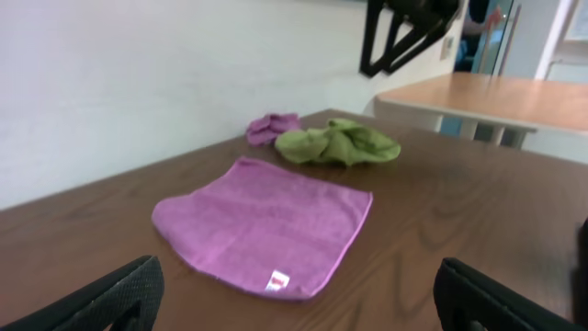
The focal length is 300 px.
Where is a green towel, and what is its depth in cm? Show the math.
Location: (347, 142)
Endpoints: (276, 142), (396, 142)
Apparent size = 396 - 276 = 120 px
Actual size ≈ 28.7 cm
Distance = focal length × actual size / apparent size = 300 × 28.7 / 120 = 71.8 cm
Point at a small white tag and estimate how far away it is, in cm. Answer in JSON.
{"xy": [278, 280], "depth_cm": 36.1}
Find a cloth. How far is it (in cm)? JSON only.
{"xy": [270, 221], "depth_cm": 47.0}
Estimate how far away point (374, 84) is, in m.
1.375
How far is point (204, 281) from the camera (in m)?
0.359
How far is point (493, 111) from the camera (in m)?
1.153
